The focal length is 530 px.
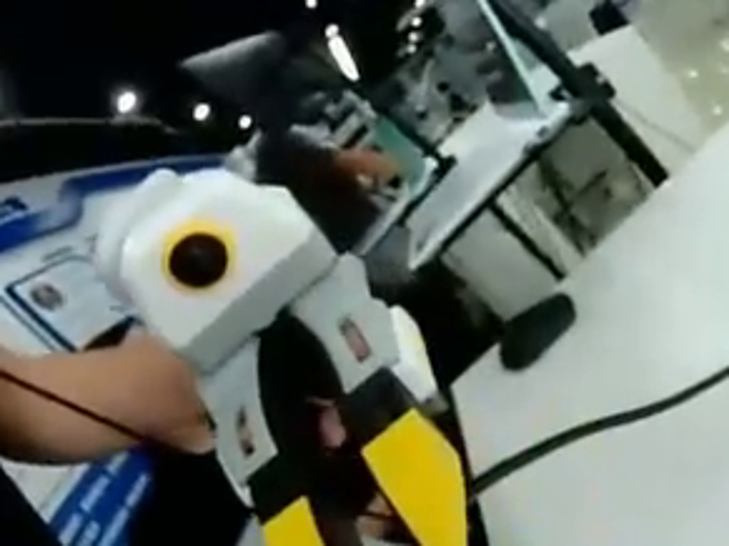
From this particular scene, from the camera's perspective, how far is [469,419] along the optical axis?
522mm

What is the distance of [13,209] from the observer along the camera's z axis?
2.100 metres

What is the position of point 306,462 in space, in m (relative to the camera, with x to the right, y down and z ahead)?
(-0.022, 0.069, 0.186)

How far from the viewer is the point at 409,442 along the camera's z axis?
0.166 m

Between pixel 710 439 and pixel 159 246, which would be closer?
pixel 159 246

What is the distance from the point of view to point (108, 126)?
300.7 centimetres

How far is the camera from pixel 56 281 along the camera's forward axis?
6.683ft

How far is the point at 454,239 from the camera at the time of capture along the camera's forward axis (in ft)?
1.916

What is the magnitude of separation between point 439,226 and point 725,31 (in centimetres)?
411.3

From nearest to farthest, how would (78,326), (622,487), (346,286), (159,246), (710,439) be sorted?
(159,246)
(346,286)
(710,439)
(622,487)
(78,326)

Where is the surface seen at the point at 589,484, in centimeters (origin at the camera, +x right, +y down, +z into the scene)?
(15.4, 14.0, 31.6)

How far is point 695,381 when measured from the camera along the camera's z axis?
0.304m

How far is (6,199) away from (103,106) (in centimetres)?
123.0

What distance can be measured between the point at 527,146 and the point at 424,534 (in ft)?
1.604

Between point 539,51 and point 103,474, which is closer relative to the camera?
point 539,51

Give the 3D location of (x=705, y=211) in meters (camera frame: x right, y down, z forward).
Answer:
(0.330, -0.076, 0.445)

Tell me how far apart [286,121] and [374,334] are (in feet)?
4.111

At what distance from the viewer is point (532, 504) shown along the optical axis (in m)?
0.348

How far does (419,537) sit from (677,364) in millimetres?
282

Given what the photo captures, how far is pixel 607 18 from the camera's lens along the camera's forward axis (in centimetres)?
431.5

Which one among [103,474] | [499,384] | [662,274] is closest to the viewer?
[662,274]

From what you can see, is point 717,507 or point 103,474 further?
point 103,474

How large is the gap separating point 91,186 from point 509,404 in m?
2.819
